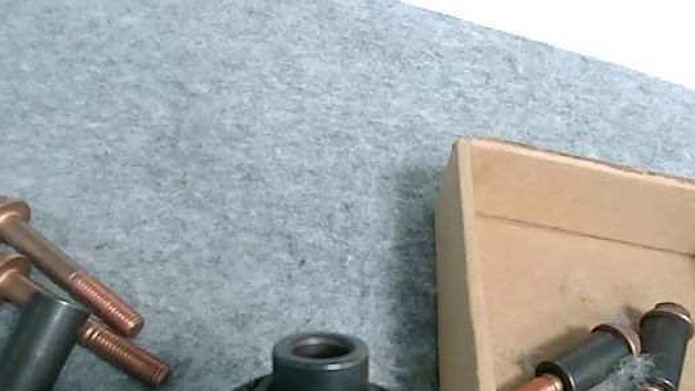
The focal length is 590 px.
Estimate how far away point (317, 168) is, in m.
0.280
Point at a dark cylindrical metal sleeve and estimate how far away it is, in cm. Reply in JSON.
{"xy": [21, 379], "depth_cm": 17.6}
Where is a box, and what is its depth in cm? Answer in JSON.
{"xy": [555, 243], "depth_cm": 27.9}
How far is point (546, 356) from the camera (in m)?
0.235
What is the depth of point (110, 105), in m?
0.276
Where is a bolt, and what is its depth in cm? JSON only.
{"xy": [1, 217], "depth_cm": 21.1}
